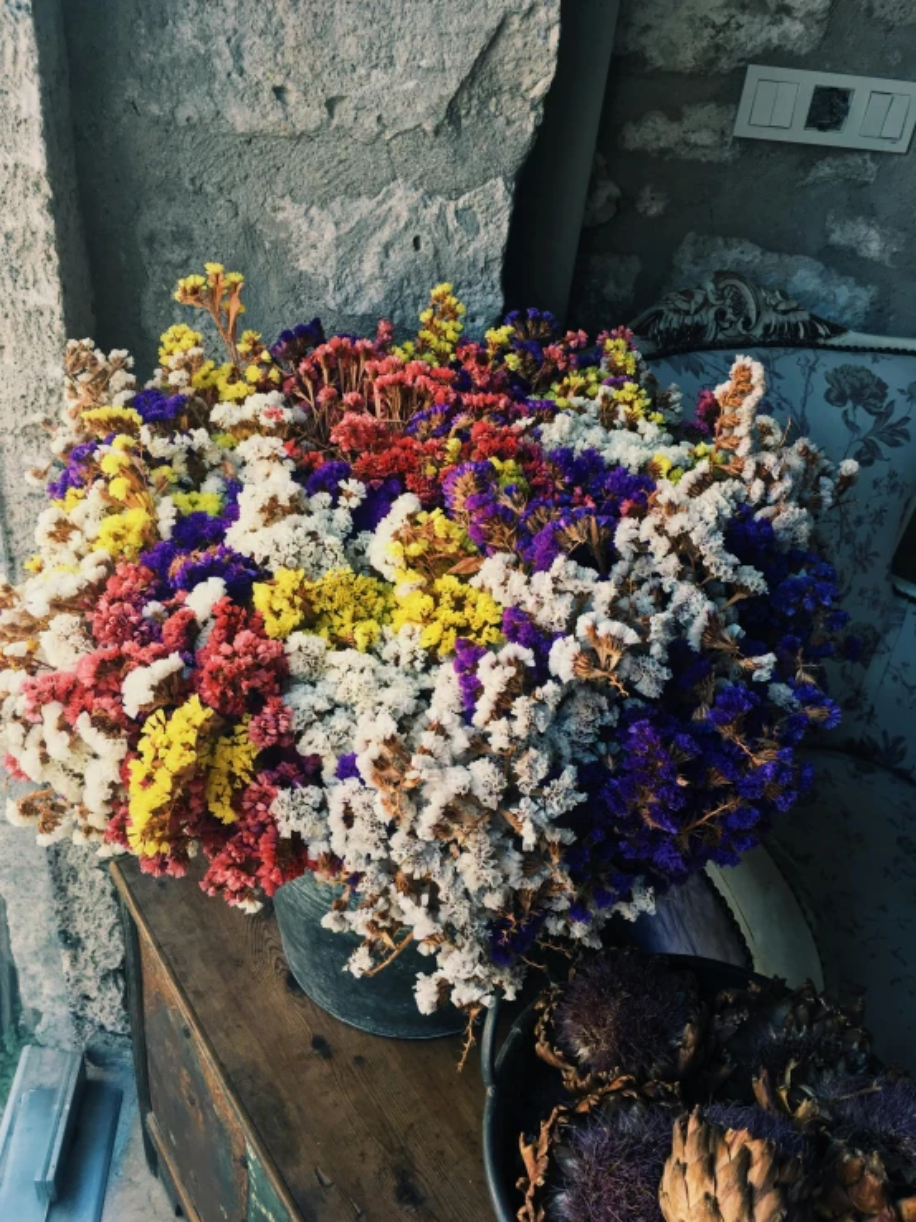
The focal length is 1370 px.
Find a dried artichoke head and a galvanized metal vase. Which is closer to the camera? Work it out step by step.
Dried artichoke head: pixel (784, 1045), depth ≈ 100.8 cm
Galvanized metal vase: pixel (341, 984), depth ≈ 118.4 cm
Depths: 100.8 < 118.4
Answer: dried artichoke head
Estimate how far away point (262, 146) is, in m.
1.329
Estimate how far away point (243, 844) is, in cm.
99.8
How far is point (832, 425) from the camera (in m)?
1.580
